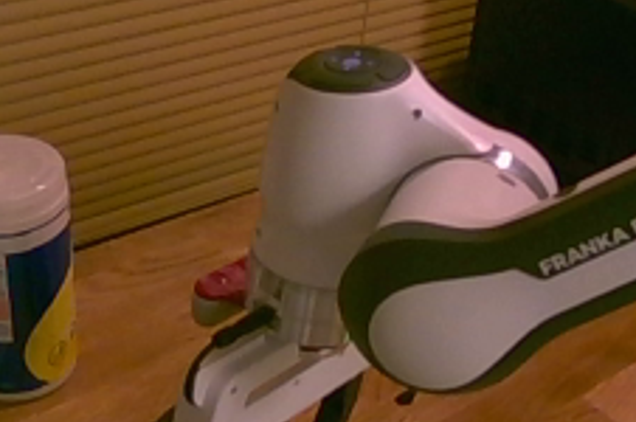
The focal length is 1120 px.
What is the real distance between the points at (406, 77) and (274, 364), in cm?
19.9
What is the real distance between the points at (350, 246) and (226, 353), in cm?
10.1
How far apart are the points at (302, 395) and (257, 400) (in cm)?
4.9
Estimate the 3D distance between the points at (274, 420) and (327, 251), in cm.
13.8
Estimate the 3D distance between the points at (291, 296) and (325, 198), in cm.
7.6
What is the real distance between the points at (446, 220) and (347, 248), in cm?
10.2
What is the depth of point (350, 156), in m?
0.626
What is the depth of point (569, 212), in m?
0.530
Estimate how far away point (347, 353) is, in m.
0.769
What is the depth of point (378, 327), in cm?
57.0
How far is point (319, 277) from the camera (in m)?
0.672
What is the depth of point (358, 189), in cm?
63.8
